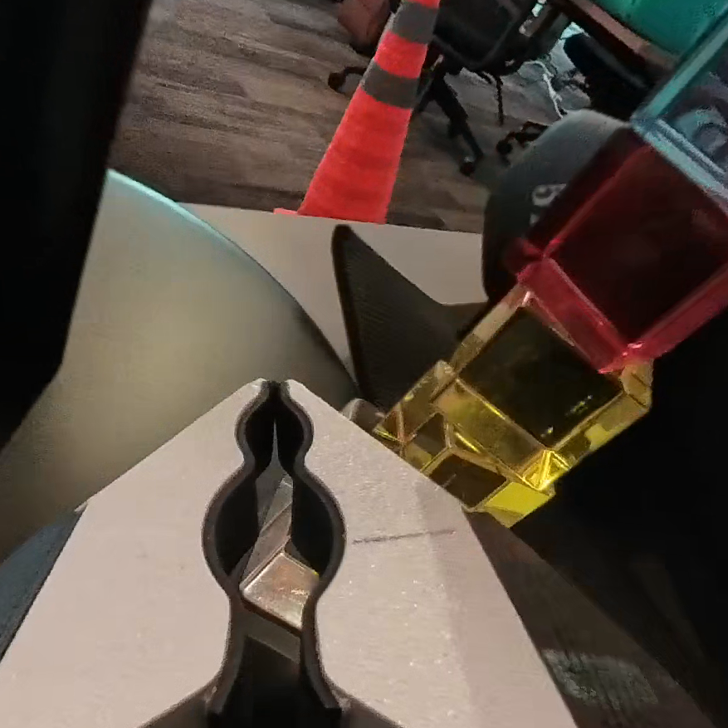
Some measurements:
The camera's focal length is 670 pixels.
Give the depth of the spot at (223, 324) relative to the camera. (in inches) Just the number.
Answer: 8.4
Which is nearer in depth, the yellow cube at pixel (516, 410) or the spot at (212, 300)?
Answer: yellow cube at pixel (516, 410)
Farther one, the spot at (663, 598) or the spot at (23, 535)?
Answer: spot at (663, 598)
What's the distance between the yellow cube at pixel (516, 410) and the spot at (56, 207)? (in inches) Just the number.
Answer: 3.7
